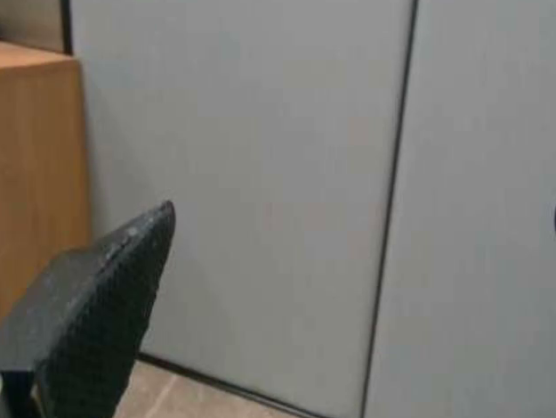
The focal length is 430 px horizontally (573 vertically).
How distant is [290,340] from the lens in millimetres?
796

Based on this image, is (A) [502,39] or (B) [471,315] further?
(B) [471,315]

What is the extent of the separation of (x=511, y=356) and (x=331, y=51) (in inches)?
17.89

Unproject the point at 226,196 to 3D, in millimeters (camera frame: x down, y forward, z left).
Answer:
(-15, 758, 87)

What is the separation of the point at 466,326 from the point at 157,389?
595 millimetres

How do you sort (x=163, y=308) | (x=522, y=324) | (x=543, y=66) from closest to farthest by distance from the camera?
(x=543, y=66) < (x=522, y=324) < (x=163, y=308)

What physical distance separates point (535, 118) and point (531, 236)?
0.428 ft

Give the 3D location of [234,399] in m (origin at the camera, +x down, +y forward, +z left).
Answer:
(0.283, 0.867, 0.084)

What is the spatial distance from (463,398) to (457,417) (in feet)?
0.106

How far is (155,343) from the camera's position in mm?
913

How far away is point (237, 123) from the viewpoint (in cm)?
71.3

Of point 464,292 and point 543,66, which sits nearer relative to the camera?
point 543,66

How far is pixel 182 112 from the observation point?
2.438ft

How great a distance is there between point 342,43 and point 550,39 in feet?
0.896

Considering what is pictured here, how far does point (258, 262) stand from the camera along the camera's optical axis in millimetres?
773

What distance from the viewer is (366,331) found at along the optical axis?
734mm

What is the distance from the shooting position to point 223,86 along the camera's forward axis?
0.704m

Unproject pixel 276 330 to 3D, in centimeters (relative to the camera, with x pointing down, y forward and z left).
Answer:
(16.8, 80.2, 0.2)

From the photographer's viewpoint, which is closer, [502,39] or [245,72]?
[502,39]

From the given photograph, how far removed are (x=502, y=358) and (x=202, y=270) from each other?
20.93 inches

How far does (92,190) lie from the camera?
85.5cm

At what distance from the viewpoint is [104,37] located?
76.0 cm

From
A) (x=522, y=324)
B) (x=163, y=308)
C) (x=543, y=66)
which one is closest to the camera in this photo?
(x=543, y=66)
